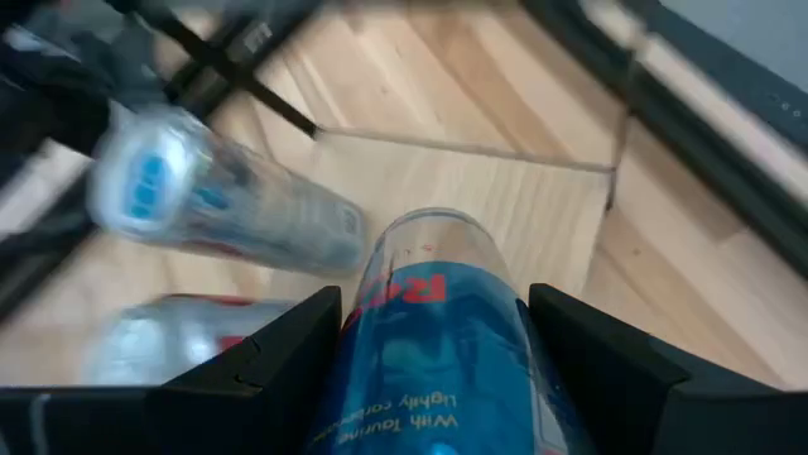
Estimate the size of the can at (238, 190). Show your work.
Real size ≈ 13.5 cm
Endpoints: (97, 162), (361, 215)
Apparent size = √((361 − 97)² + (215 − 162)²) = 269 px
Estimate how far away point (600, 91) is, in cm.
26.2
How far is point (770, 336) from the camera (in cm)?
20.4
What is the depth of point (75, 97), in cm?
34.9
